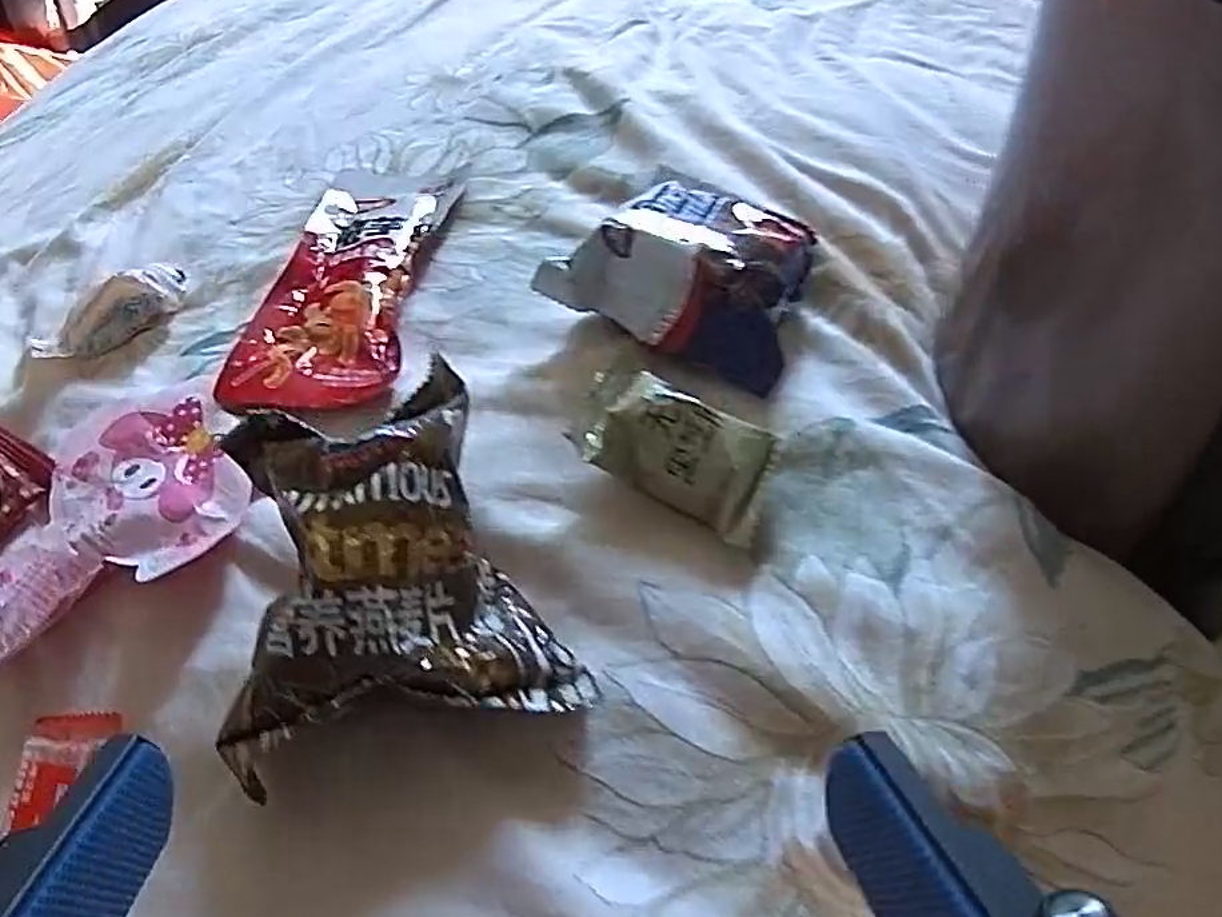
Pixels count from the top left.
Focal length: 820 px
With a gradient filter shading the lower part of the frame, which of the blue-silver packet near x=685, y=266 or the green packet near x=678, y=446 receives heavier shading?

the green packet

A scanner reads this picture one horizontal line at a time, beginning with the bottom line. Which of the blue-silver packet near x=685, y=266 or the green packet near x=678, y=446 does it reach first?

the green packet

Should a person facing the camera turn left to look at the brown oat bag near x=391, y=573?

no

